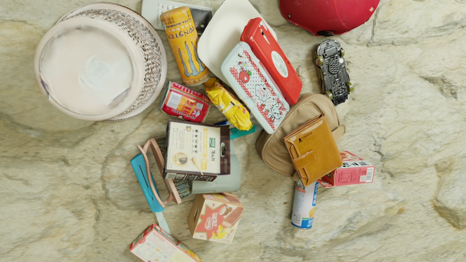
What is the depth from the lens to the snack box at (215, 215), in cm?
75.7
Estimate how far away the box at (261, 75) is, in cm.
68.1
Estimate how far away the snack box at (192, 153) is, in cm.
67.2
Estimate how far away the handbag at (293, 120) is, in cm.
76.4
